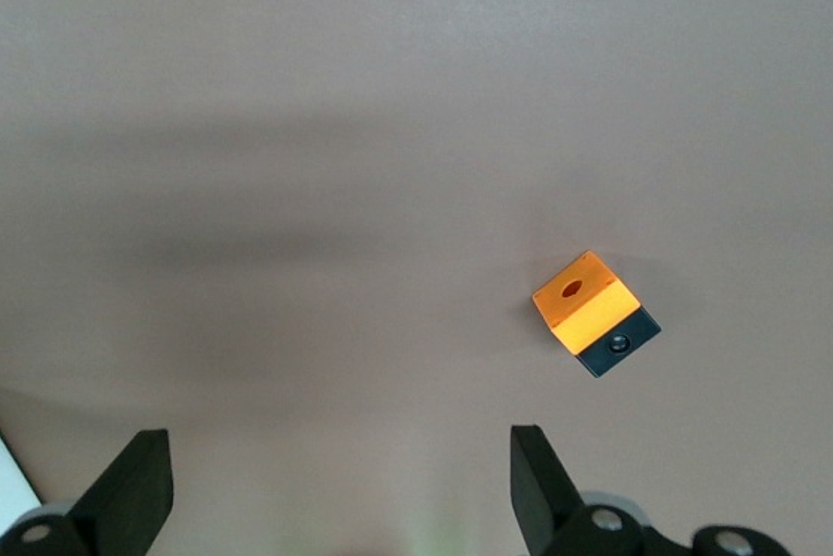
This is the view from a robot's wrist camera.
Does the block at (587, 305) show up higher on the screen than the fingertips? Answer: Yes
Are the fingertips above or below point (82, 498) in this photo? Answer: Above
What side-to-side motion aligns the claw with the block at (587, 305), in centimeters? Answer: 18.9 centimeters right
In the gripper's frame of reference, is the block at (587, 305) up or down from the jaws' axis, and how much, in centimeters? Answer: 4.4 centimeters down
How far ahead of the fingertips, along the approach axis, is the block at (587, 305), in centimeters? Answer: Around 31.8 centimeters
